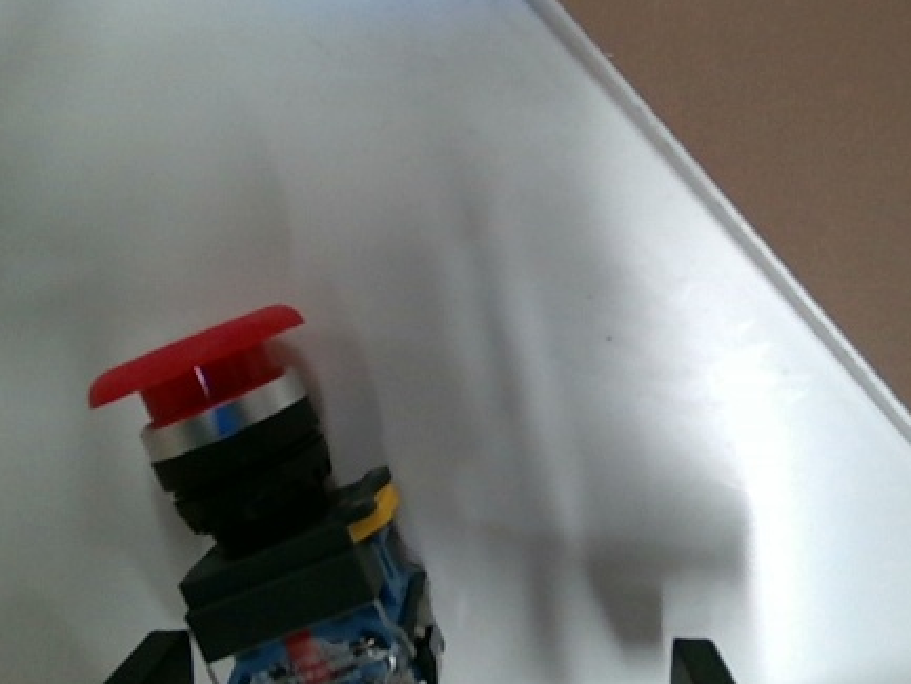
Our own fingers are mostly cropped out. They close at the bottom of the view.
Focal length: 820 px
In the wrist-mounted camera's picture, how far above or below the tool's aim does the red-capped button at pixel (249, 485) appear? Up 4.1 cm
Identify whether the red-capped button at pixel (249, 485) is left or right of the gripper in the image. Left
